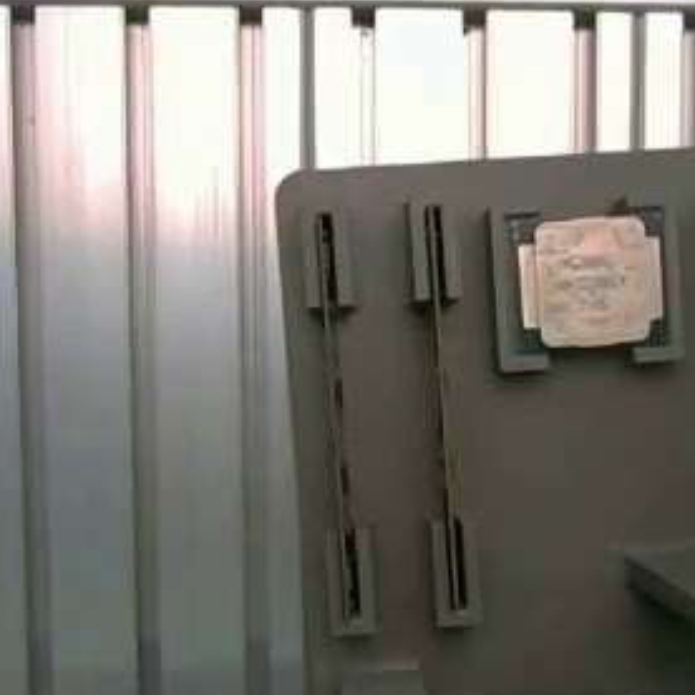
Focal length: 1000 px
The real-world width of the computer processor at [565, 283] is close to 62 mm.
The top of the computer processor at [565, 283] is 22 mm above the tabletop.
